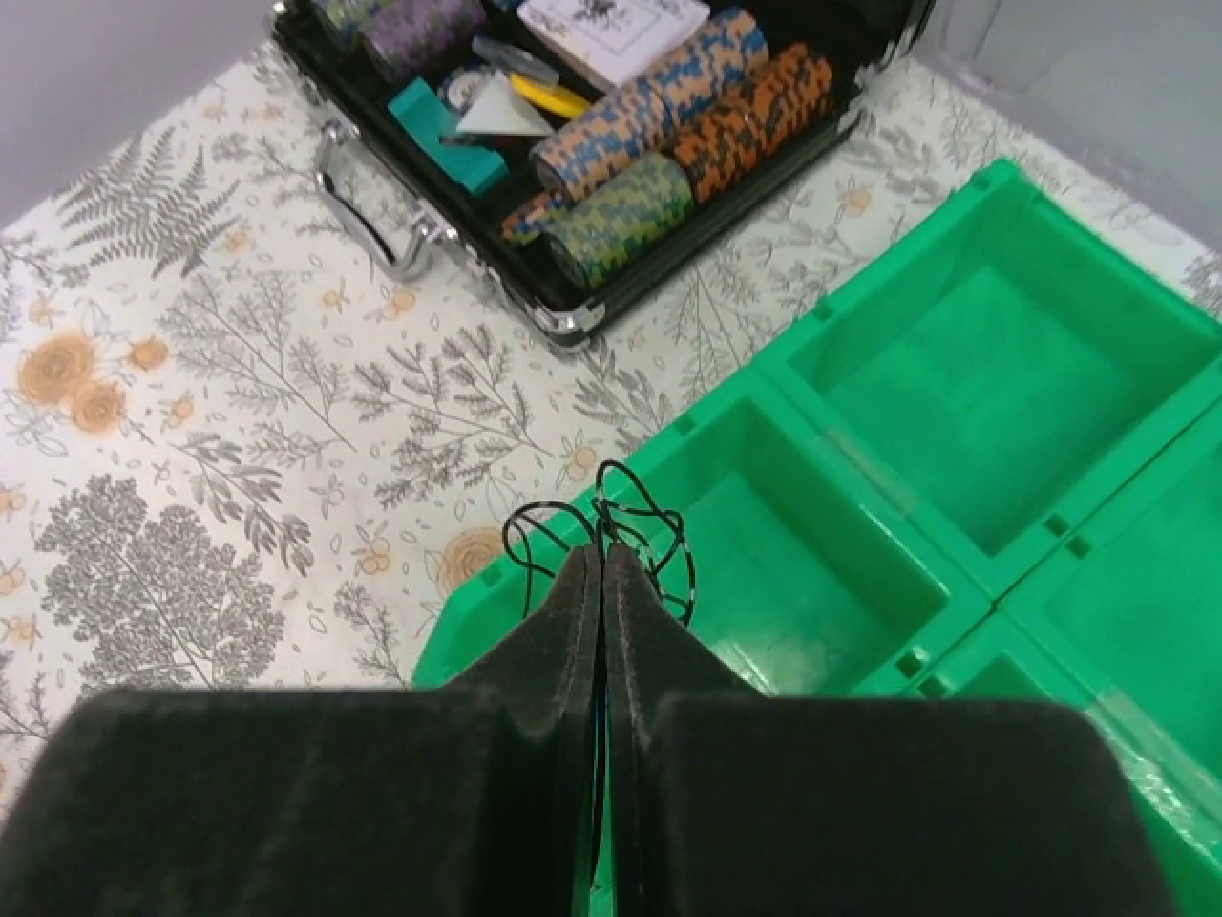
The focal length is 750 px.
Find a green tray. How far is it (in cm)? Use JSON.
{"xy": [1003, 371], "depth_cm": 35.1}
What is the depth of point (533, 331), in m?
0.391
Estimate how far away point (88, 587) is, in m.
0.370
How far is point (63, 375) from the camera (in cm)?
41.6
